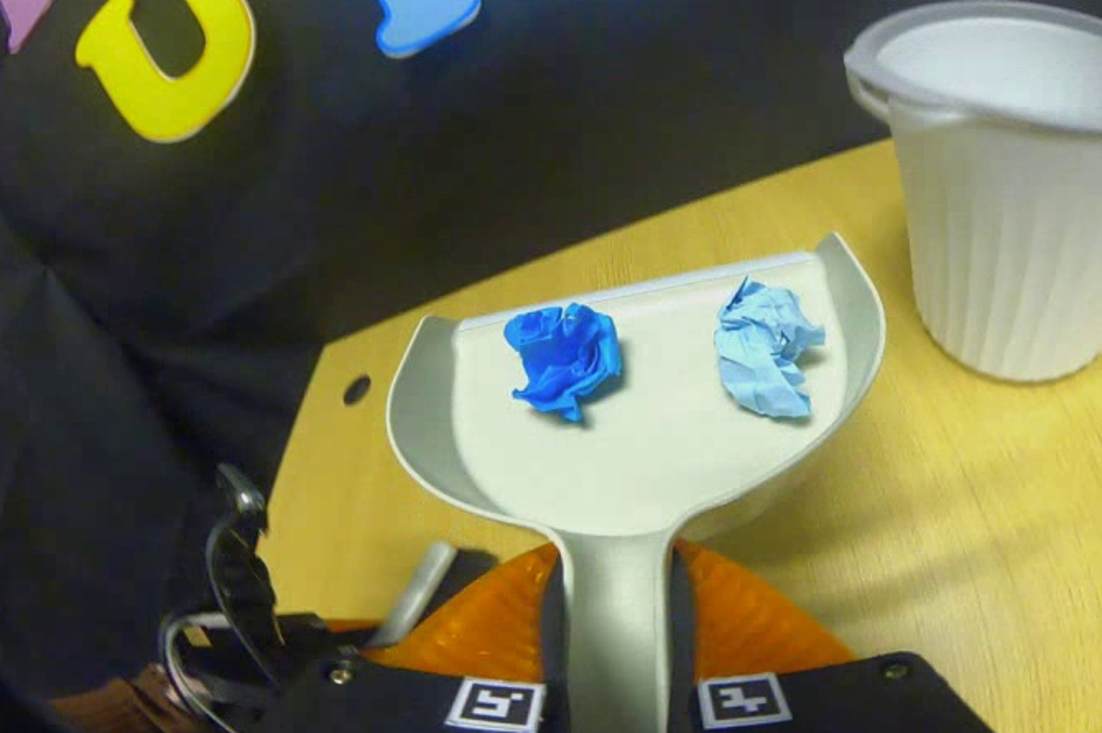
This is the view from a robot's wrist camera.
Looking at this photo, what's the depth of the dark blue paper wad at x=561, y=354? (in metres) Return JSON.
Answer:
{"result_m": 0.204}
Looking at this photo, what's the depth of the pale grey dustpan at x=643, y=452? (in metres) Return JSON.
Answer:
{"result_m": 0.187}
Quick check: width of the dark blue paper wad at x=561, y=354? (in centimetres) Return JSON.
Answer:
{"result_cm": 3.7}
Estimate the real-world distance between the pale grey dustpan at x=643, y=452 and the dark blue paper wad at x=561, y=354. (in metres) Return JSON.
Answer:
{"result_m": 0.052}
